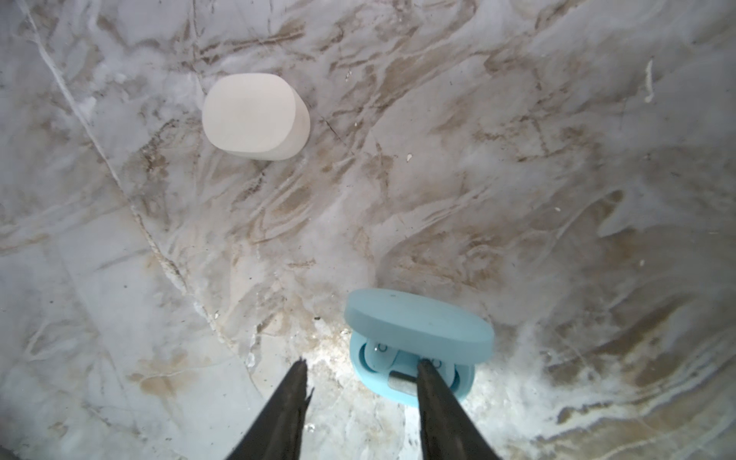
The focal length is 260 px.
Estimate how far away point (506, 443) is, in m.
0.13
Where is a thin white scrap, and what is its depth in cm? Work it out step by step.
Location: (648, 82)
Edge pixels: (649, 102), (650, 59)
Apparent size = sqrt((650 - 649)^2 + (102 - 59)^2) = 43 px
Physical size: about 1.9 cm
Depth = focal length * physical size / apparent size = 260 * 1.9 / 43 = 11.5 cm
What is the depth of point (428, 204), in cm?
13.9
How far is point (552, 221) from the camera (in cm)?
12.5
